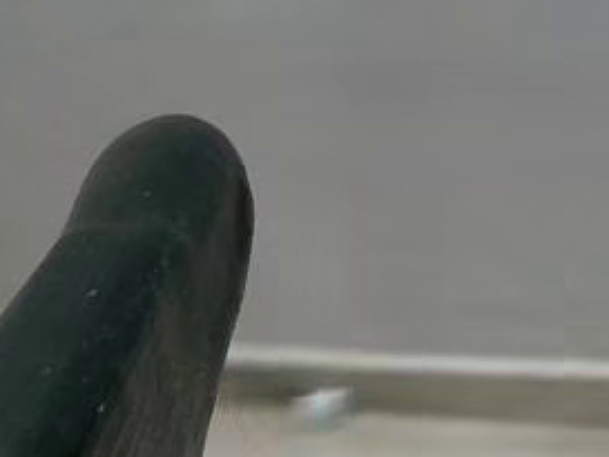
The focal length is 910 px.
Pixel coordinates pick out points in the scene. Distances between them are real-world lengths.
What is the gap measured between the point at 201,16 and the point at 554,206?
0.34 m

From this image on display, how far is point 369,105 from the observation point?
2.474 ft

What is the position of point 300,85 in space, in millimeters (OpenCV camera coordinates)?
(-3, -119, 760)

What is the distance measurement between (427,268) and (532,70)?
0.719ft

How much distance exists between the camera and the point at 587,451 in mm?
930

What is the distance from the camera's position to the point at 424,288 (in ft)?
2.82

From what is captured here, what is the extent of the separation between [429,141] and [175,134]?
26.64 inches

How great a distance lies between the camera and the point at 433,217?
31.47 inches

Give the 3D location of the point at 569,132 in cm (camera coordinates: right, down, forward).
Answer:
(22.1, -7.8, 73.0)

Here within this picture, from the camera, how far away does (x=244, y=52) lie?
2.481 feet

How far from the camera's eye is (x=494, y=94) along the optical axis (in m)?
0.73

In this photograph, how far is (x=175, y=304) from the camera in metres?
0.07

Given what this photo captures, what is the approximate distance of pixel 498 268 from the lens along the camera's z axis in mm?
820

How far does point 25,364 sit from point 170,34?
2.375ft

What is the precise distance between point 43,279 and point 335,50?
2.241 ft

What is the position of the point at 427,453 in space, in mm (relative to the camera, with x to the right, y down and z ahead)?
(130, 234, 955)

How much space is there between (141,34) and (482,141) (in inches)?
11.74

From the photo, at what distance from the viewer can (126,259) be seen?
0.240 feet
